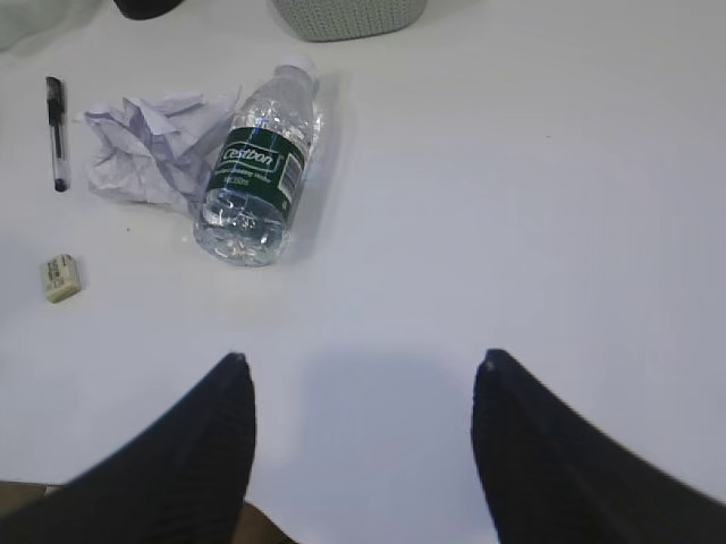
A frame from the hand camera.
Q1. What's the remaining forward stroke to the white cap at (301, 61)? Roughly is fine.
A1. 37 cm

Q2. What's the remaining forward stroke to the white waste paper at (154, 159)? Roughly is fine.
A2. 28 cm

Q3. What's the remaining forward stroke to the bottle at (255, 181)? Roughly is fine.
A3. 26 cm

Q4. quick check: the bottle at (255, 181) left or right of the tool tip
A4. Left

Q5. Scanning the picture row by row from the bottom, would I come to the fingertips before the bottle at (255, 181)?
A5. Yes

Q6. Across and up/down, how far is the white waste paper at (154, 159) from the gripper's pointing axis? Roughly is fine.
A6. 13 cm to the left / 3 cm down

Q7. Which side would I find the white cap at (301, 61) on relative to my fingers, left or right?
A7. Left

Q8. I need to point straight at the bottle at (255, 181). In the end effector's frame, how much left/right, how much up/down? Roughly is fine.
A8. 6 cm to the left / 4 cm down

